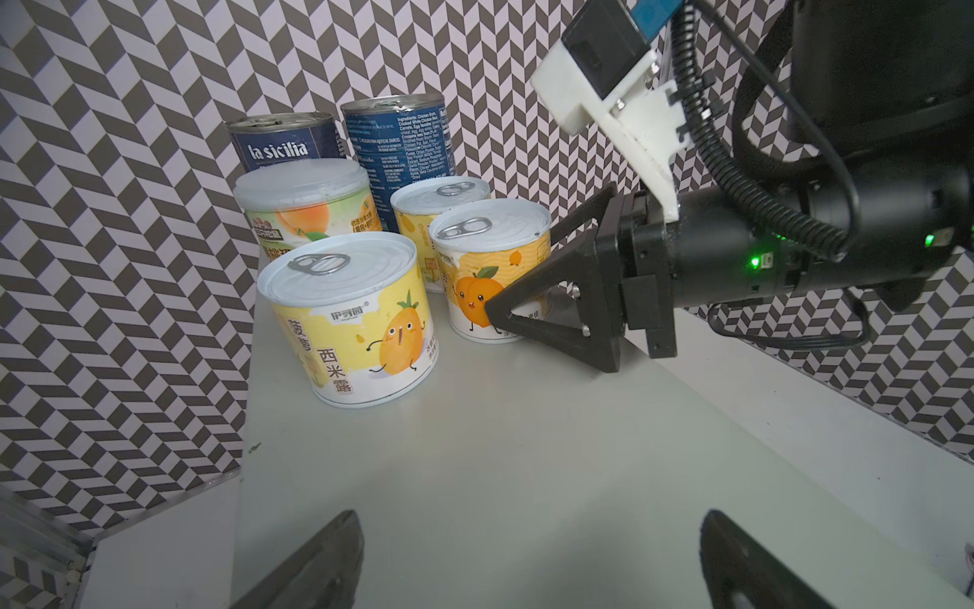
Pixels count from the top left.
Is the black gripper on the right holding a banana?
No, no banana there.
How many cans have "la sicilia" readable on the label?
Just one.
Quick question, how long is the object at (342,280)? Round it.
Probably 10 cm.
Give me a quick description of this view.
A black robot gripper reaches in from the right toward a cluster of short, colorful cans and taller blue ones on a pale surface, with a zigzag black, grey and white pattern behind.
